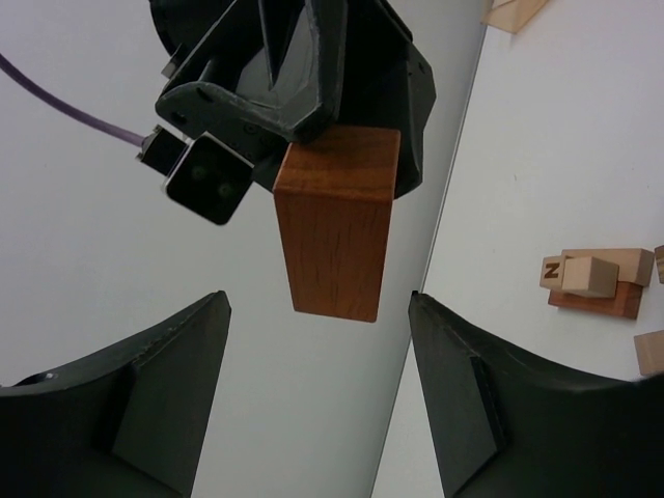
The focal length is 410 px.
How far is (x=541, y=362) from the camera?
3.17 inches

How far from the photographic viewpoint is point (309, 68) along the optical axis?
101mm

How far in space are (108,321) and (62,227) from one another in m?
0.177

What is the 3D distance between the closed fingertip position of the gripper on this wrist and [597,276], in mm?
297

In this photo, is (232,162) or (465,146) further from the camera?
(465,146)

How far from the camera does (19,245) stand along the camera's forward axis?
0.671 metres

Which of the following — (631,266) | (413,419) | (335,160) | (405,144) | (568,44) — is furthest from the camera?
(413,419)

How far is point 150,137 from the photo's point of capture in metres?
0.225

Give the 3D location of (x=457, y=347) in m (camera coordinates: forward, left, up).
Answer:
(0.091, -0.027, -0.022)

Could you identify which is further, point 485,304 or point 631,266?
point 485,304

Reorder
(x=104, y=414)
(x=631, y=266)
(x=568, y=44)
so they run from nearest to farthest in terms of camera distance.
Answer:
(x=104, y=414), (x=631, y=266), (x=568, y=44)

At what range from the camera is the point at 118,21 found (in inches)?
27.13

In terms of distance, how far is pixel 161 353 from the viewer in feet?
0.294

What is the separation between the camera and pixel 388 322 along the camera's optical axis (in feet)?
2.692

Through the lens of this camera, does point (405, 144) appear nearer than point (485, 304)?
Yes

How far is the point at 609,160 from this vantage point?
1.326 feet

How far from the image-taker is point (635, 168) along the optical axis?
0.372 metres

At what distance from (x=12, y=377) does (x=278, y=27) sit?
81.2cm

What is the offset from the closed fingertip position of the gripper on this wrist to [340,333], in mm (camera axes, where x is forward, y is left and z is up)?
(654, -16, -147)

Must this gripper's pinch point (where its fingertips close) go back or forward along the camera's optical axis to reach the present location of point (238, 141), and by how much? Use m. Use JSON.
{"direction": "forward", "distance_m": 0.050}

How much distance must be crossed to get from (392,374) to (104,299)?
55.7 centimetres

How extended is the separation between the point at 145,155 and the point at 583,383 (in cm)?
22.6

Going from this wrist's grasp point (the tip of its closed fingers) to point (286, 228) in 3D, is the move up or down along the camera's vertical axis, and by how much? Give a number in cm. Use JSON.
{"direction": "up", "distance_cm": 2.4}

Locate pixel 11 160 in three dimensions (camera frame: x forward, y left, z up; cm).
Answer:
(66.7, 53.7, 14.8)

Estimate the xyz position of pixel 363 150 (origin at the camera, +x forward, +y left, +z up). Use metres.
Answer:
(0.102, -0.007, 0.025)

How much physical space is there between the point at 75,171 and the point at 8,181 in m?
0.100

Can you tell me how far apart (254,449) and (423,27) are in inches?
35.71
